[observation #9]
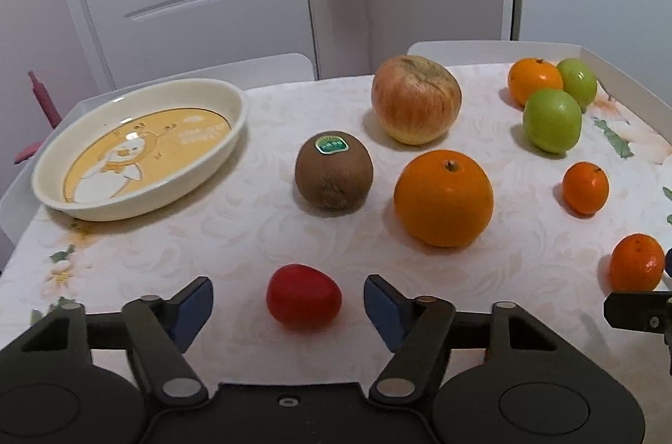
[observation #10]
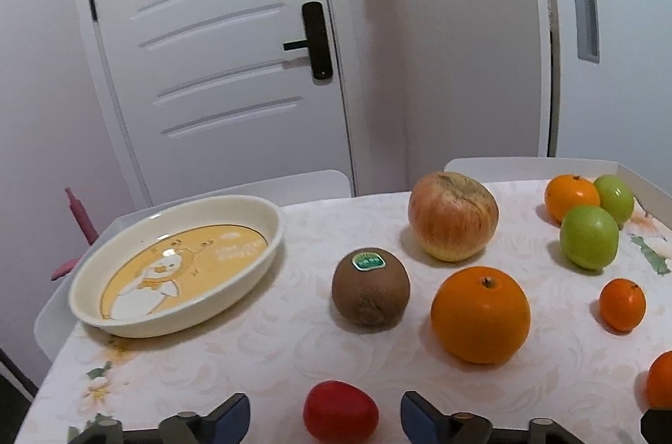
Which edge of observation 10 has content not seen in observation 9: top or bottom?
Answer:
Top.
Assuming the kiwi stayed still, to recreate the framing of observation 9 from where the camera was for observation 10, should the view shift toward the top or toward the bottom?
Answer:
Toward the bottom.
